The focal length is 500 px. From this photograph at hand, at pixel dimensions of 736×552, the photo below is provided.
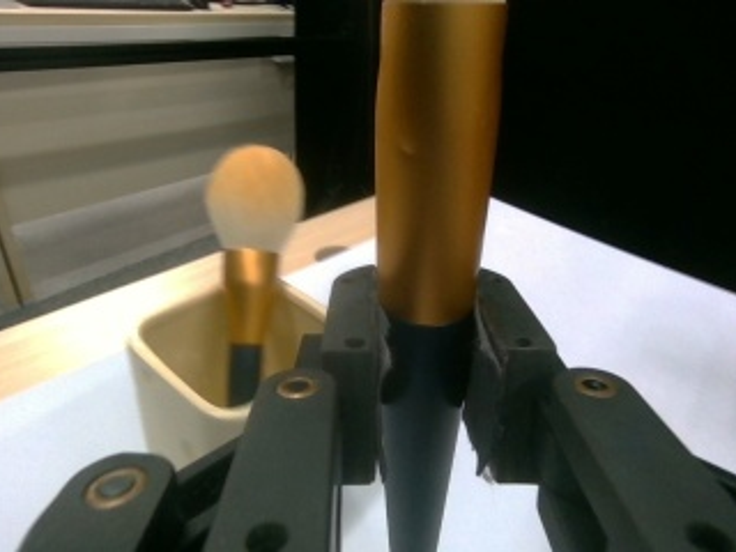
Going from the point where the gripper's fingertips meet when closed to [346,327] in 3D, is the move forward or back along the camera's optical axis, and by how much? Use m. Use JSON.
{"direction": "back", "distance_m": 0.034}

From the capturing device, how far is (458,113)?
0.224ft

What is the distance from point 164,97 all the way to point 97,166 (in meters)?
0.273

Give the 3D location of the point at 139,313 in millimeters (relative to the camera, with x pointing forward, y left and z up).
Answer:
(421, 193, -32)

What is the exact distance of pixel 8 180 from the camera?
3.969 feet

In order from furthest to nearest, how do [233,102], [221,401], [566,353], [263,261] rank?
1. [233,102]
2. [566,353]
3. [221,401]
4. [263,261]

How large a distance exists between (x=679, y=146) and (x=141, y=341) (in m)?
0.917

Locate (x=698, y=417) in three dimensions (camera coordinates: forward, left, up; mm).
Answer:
(363, -243, -104)

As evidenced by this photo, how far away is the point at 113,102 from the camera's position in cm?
132.7

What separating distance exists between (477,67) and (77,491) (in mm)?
70

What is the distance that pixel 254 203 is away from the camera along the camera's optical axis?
0.230m

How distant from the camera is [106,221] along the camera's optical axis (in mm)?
1550

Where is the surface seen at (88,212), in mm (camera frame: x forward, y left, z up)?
(1492, 837, 189)

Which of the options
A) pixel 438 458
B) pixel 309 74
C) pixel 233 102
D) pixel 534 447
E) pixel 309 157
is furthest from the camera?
pixel 233 102

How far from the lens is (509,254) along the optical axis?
1.778 ft

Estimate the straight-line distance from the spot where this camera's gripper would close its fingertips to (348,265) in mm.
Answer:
375

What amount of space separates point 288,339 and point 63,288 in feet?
4.859

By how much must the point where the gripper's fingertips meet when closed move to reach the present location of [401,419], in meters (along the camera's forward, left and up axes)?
(-0.018, 0.004, -0.020)

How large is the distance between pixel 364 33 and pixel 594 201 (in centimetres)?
73.2

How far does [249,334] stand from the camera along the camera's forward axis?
23.8 centimetres

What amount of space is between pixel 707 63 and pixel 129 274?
1.547 m

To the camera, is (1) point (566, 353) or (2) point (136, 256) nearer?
(1) point (566, 353)

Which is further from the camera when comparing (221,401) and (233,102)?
(233,102)

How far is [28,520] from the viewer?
24.9cm

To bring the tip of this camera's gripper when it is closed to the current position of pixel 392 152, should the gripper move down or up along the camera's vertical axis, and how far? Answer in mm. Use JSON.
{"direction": "up", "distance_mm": 26}

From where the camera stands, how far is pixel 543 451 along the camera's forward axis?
7.0cm
